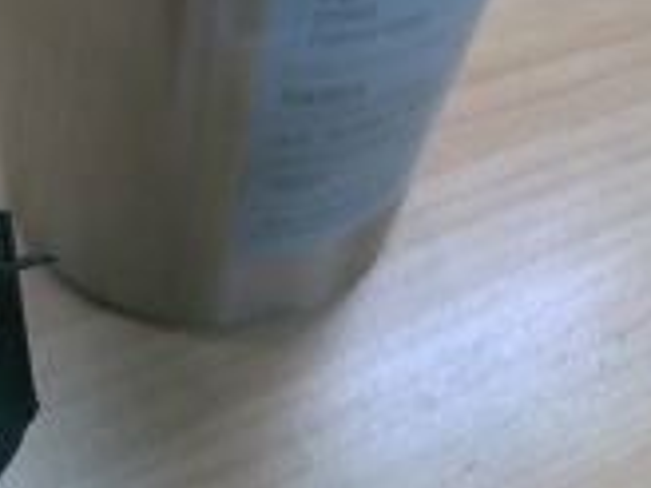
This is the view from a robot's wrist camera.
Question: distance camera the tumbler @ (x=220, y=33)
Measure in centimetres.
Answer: around 11.2 cm

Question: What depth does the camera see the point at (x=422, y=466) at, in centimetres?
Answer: around 16.4 cm

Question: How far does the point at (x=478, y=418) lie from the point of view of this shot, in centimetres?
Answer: around 17.2 cm

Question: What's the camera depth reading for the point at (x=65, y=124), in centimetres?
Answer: around 13.3 cm

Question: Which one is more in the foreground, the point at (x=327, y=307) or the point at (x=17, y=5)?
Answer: the point at (x=17, y=5)

